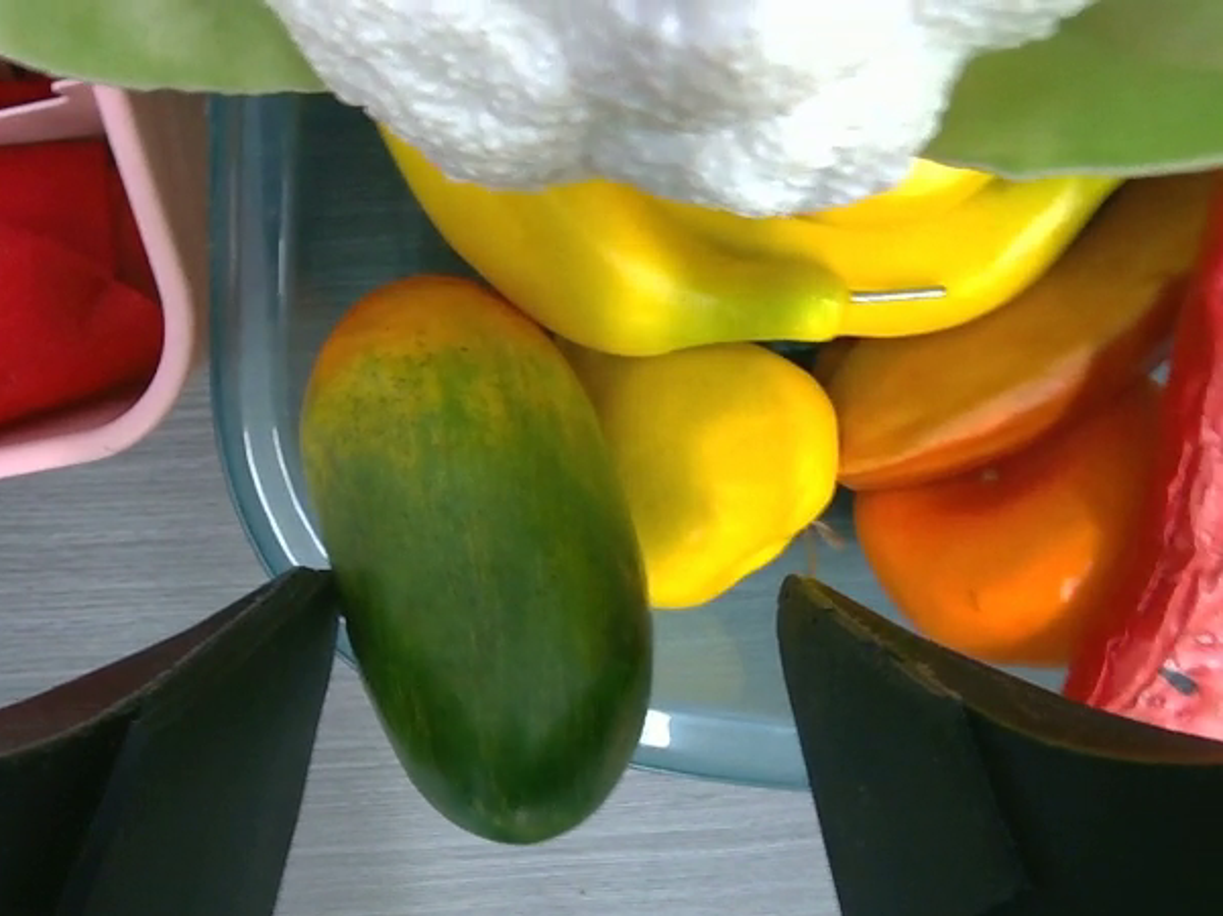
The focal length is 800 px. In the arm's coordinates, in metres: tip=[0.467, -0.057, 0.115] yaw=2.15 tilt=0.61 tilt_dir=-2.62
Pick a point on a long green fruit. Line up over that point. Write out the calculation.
Long green fruit: at (479, 591)
Where the gripper would land: (555, 590)
Error right in the picture ≈ -0.012 m
Error up in the picture ≈ 0.010 m
Picture right, in the arm's axes = (cos(yaw), sin(yaw)) = (cos(2.15), sin(2.15)) = (-0.547, 0.837)
Picture up, in the arm's axes = (-sin(yaw), cos(yaw)) = (-0.837, -0.547)
Move = error right · picture right + error up · picture up = -0.012 · (-0.547, 0.837) + 0.010 · (-0.837, -0.547) = (-0.002, -0.016) m
Target = tip + move = (0.467, -0.057) + (-0.002, -0.016) = (0.465, -0.073) m
Length of the move = √((-0.002)² + (-0.016)²) = 0.016 m
Lined up before moving (within 0.02 m)? 0.016 < 0.02, so yes
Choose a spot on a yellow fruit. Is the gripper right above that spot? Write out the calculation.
Yellow fruit: at (715, 469)
Where the gripper would land: (555, 590)
Error right in the picture ≈ 0.035 m
Error up in the picture ≈ 0.017 m
Picture right, in the arm's axes = (cos(yaw), sin(yaw)) = (cos(2.15), sin(2.15)) = (-0.547, 0.837)
Picture up, in the arm's axes = (-sin(yaw), cos(yaw)) = (-0.837, -0.547)
Move = error right · picture right + error up · picture up = 0.035 · (-0.547, 0.837) + 0.017 · (-0.837, -0.547) = (-0.033, 0.020) m
Target = tip + move = (0.467, -0.057) + (-0.033, 0.020) = (0.434, -0.037) m
Length of the move = √((-0.033)² + 0.020²) = 0.039 m
Lined up (within 0.02 m)? 0.039 ≥ 0.02, so no
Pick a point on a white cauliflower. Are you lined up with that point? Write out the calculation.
White cauliflower: at (674, 82)
Where the gripper would land: (555, 590)
Error right in the picture ≈ 0.010 m
Error up in the picture ≈ 0.076 m
Picture right, in the arm's axes = (cos(yaw), sin(yaw)) = (cos(2.15), sin(2.15)) = (-0.547, 0.837)
Picture up, in the arm's axes = (-sin(yaw), cos(yaw)) = (-0.837, -0.547)
Move = error right · picture right + error up · picture up = 0.010 · (-0.547, 0.837) + 0.076 · (-0.837, -0.547) = (-0.069, -0.033) m
Target = tip + move = (0.467, -0.057) + (-0.069, -0.033) = (0.398, -0.090) m
Length of the move = √((-0.069)² + (-0.033)²) = 0.076 m
Lined up (within 0.02 m)? 0.076 ≥ 0.02, so no
